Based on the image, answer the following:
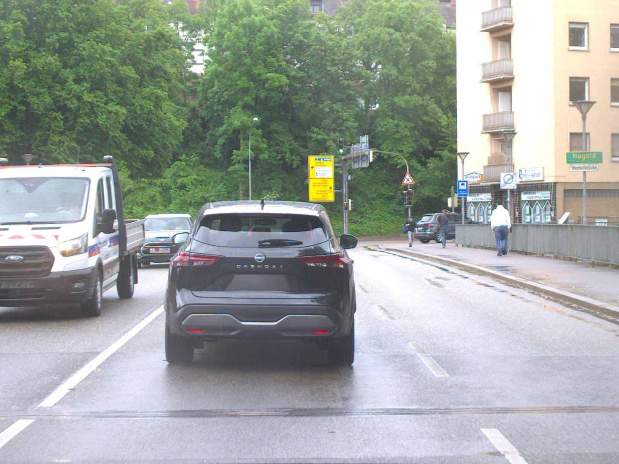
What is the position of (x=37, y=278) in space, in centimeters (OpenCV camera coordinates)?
(-370, 63, 1800)

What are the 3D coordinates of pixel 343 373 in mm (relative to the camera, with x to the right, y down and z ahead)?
(310, 1291, 12152)

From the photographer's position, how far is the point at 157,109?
68.9 meters

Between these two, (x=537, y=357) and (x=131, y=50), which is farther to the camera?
(x=131, y=50)

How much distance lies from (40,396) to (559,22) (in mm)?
61223

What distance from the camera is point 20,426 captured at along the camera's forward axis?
9226 millimetres

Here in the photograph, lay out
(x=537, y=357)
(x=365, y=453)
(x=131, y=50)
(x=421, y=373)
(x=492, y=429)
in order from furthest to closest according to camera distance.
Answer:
1. (x=131, y=50)
2. (x=537, y=357)
3. (x=421, y=373)
4. (x=492, y=429)
5. (x=365, y=453)

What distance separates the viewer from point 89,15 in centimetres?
6873

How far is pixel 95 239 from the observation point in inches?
735

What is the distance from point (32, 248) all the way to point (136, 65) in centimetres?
5211

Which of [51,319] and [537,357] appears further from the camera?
[51,319]

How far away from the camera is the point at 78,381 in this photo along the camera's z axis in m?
11.6

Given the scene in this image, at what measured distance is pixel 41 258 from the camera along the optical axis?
60.0ft

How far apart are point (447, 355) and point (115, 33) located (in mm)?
57119

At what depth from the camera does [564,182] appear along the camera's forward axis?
68.7 m

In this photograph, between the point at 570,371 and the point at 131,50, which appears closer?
the point at 570,371

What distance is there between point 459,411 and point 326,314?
77.7 inches

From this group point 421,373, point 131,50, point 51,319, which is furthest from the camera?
point 131,50

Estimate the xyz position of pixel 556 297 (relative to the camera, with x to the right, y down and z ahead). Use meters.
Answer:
(4.35, 1.15, 23.36)

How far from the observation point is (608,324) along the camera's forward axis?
60.2ft

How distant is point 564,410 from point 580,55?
198 feet

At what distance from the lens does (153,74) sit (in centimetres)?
6918

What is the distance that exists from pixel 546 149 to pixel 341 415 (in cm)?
6185
